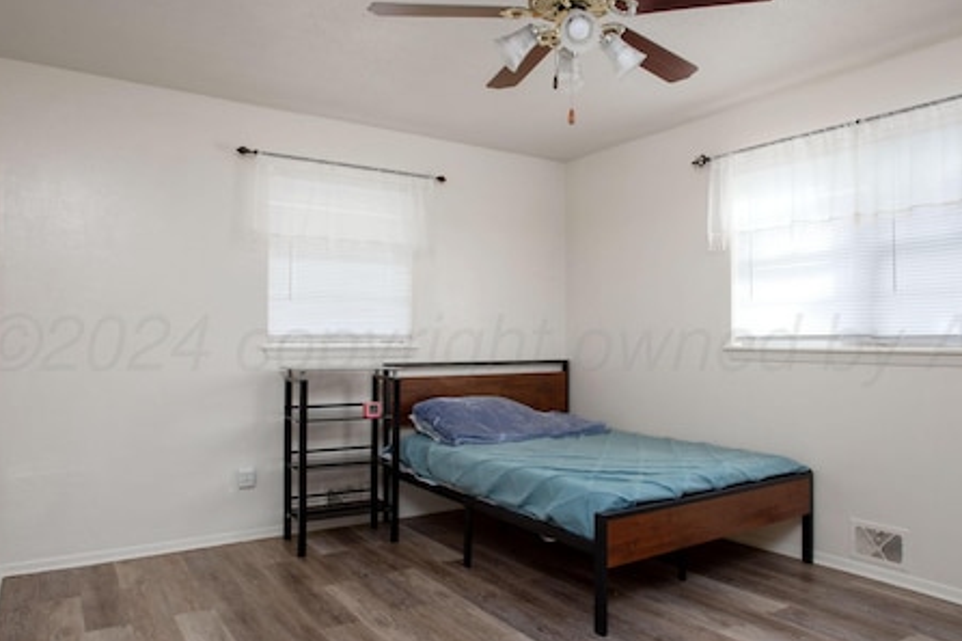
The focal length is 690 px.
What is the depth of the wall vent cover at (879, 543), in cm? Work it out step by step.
Edges: (853, 537), (904, 548)
Actual size ≈ 25.5 cm
Size in the image = √((904 − 853)² + (548 − 537)²) = 52 px
Depth = focal length × actual size / size in the image = 690 × 25.5 / 52 = 338.4 cm
